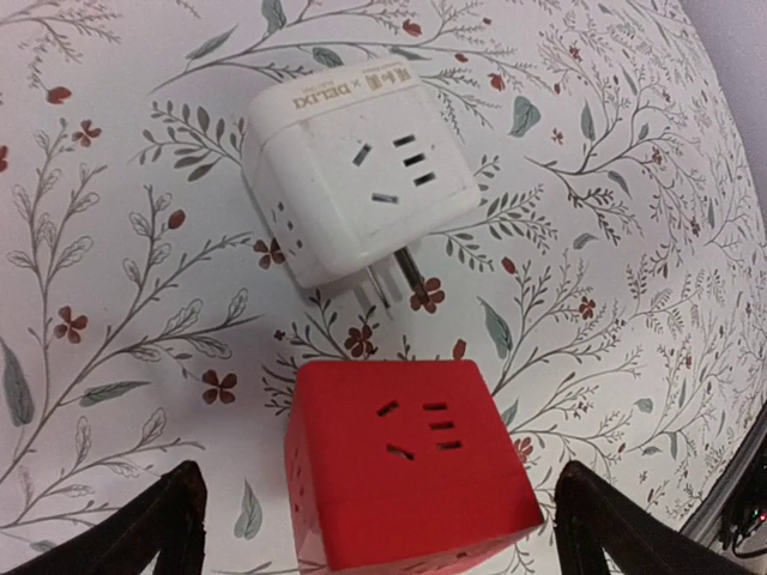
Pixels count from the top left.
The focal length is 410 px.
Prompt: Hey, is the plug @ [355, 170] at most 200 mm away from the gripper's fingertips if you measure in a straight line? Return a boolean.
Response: true

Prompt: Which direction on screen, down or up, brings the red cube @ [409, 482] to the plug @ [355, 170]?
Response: up

